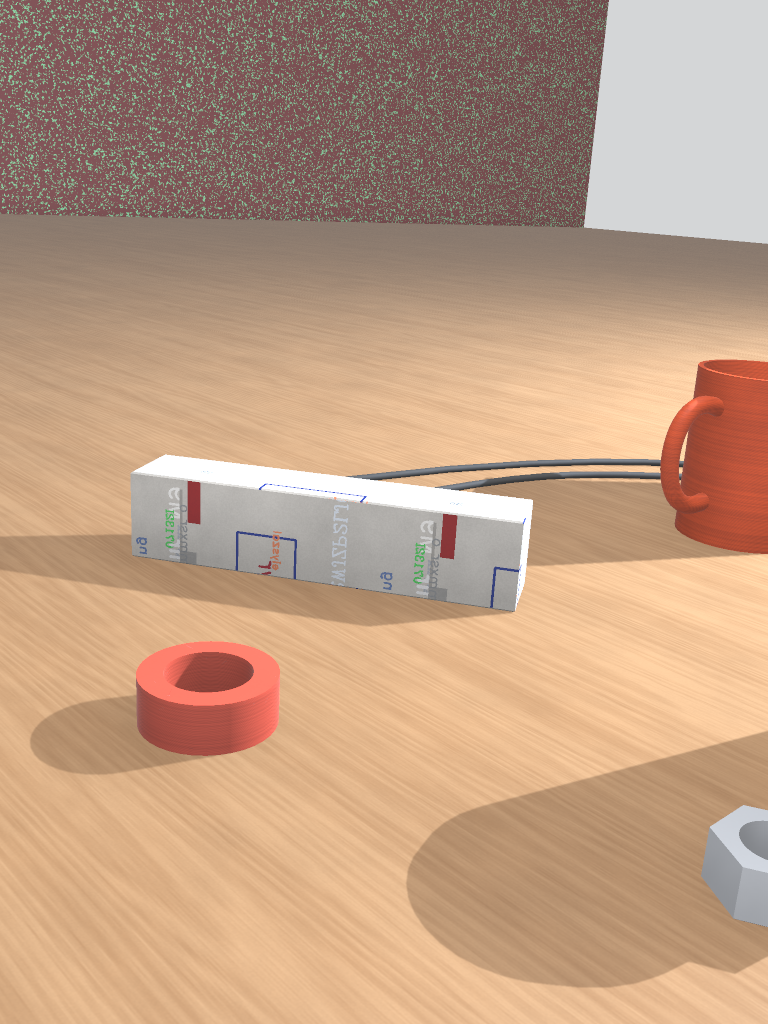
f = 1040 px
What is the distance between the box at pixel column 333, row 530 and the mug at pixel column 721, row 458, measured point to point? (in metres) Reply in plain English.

The estimated distance from the mug at pixel column 721, row 458 to the box at pixel column 333, row 530 is 0.233 m.

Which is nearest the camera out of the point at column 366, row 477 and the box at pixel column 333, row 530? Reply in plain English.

Of the box at pixel column 333, row 530 and the point at column 366, row 477, the one nearer the lens is the box at pixel column 333, row 530.

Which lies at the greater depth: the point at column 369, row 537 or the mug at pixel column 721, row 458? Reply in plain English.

Looking at the point at column 369, row 537 and the mug at pixel column 721, row 458, the one further back is the mug at pixel column 721, row 458.

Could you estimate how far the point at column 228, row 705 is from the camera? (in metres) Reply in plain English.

The scene depth at the point at column 228, row 705 is 0.350 m.

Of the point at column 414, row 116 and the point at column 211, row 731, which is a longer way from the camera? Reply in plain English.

Between the point at column 414, row 116 and the point at column 211, row 731, the one lying at greater depth is the point at column 414, row 116.

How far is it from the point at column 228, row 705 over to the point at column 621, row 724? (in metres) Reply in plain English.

The 3D distance between the point at column 228, row 705 and the point at column 621, row 724 comes to 0.148 m.

